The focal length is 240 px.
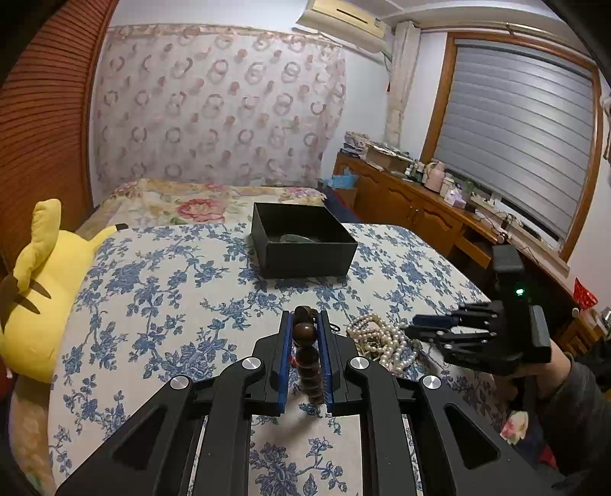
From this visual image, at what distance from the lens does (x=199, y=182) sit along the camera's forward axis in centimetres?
189.0

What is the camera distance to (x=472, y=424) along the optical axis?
0.136ft

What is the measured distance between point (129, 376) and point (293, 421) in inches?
5.99

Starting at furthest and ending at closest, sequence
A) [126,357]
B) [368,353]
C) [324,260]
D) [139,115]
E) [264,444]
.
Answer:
[139,115]
[324,260]
[368,353]
[126,357]
[264,444]

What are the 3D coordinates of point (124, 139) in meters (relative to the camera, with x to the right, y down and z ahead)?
(-1.527, -1.017, 1.349)

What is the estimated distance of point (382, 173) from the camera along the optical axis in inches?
67.98

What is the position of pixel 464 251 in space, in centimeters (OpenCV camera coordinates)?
(96.0, -5.2, 117.8)

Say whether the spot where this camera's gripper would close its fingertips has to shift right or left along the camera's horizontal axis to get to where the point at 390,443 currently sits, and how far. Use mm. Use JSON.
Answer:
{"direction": "right", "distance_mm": 22}

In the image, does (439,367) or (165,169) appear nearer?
(439,367)

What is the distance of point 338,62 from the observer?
5.382 feet

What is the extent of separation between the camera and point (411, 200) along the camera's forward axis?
1528 mm

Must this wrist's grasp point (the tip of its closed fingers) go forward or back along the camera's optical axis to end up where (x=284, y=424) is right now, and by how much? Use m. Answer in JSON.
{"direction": "forward", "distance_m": 0.026}

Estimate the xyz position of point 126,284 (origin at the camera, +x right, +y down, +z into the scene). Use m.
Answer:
(-0.228, 0.031, 0.234)

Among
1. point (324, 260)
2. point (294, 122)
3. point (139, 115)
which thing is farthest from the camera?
point (294, 122)

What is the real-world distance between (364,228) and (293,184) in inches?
74.57

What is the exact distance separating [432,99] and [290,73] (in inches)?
51.61

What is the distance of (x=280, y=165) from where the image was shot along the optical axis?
2107 mm

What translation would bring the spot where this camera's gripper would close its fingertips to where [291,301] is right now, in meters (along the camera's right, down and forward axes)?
(-0.017, 0.015, 0.152)

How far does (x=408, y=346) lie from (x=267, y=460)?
8.03 inches

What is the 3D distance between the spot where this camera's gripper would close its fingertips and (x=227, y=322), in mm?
136

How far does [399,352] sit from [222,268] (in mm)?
248

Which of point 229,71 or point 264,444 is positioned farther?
point 229,71

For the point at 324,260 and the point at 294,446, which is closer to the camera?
the point at 294,446

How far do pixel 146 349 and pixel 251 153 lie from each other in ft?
6.837

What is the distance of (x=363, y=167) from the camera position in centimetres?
194.9

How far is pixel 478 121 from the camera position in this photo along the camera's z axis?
1.260 meters

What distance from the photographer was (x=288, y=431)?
152 millimetres
